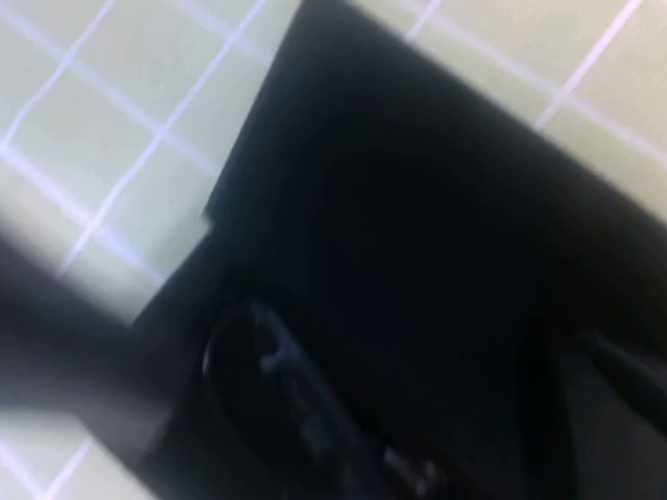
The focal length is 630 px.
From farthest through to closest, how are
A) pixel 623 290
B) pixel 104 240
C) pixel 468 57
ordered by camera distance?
1. pixel 104 240
2. pixel 468 57
3. pixel 623 290

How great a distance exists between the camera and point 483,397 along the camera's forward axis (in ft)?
0.546

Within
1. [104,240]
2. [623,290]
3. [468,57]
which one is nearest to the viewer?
[623,290]

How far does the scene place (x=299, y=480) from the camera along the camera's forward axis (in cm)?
17.4

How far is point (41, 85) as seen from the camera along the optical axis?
0.738 feet

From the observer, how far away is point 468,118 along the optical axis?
0.179 metres

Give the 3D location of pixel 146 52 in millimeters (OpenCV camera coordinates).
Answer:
(-63, -72, 216)

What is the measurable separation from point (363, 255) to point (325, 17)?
0.252ft

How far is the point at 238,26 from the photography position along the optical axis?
20.9 cm

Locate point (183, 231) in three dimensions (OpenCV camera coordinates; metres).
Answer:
(-0.047, -0.010, 0.203)

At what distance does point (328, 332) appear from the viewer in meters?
0.179

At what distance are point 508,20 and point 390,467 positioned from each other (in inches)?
5.15

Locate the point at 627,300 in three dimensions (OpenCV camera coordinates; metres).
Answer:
(0.075, 0.009, 0.161)

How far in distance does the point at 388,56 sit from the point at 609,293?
0.303ft

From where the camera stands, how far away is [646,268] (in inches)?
6.34

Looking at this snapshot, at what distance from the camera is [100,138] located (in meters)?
0.216

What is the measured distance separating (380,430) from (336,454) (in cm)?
1.4

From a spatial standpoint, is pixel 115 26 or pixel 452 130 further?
pixel 115 26

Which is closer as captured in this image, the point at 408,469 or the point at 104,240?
the point at 408,469

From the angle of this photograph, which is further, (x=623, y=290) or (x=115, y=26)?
(x=115, y=26)

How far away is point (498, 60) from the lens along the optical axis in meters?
0.182

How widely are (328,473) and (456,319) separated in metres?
0.055

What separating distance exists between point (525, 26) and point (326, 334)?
10.5 cm
